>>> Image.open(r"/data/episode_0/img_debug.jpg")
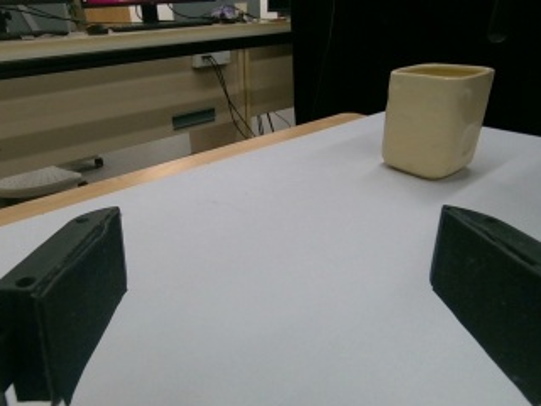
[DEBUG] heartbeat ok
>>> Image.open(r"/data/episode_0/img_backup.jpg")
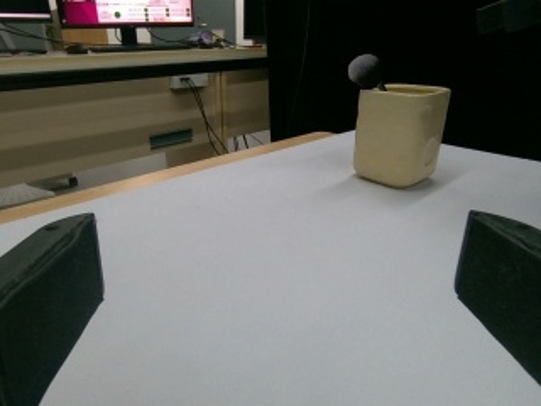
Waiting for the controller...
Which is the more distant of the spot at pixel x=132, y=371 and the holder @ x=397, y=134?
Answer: the holder @ x=397, y=134
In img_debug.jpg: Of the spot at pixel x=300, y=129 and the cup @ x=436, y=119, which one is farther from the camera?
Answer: the spot at pixel x=300, y=129
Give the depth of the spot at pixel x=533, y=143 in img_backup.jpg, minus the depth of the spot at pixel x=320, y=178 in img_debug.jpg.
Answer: 53.5 cm
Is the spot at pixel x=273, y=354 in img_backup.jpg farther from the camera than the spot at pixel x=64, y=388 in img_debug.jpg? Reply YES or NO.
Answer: YES
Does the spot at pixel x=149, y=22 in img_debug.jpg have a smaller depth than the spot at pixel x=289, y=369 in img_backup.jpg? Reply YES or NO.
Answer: NO
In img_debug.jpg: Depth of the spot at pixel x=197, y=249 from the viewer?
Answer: approximately 30.4 cm
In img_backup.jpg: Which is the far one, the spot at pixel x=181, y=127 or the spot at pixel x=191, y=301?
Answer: the spot at pixel x=181, y=127
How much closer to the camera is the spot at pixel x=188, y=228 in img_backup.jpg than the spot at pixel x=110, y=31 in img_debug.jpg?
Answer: 108.1 cm
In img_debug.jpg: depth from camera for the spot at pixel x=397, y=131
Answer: approximately 41.6 cm
